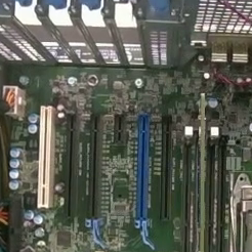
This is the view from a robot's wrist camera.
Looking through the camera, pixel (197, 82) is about 14.1in away.
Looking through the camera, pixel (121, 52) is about 12.8in away.
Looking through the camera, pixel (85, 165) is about 14.1in away.
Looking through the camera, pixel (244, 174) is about 13.5in away.
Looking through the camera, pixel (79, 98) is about 14.4in away.
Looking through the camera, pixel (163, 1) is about 9.6in away.
